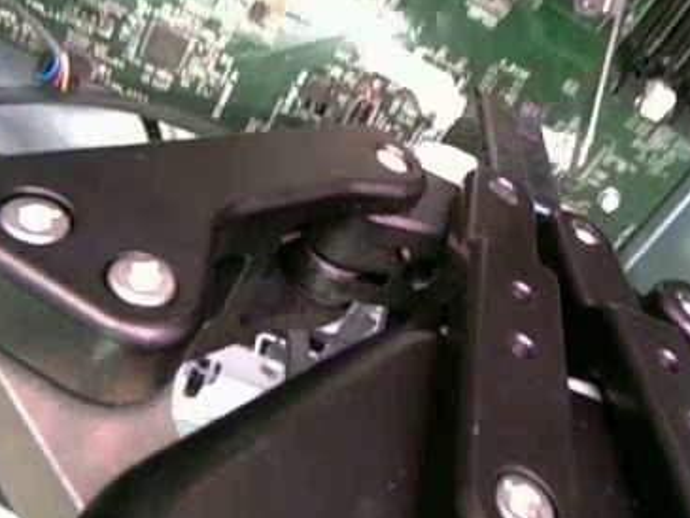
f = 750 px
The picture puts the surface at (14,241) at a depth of 0.070 meters.
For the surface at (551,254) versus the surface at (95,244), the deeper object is the surface at (551,254).
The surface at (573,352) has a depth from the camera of 0.105 meters.
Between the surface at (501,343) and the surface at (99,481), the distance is 0.041 meters.
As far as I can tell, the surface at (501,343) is 0.082 meters from the camera.
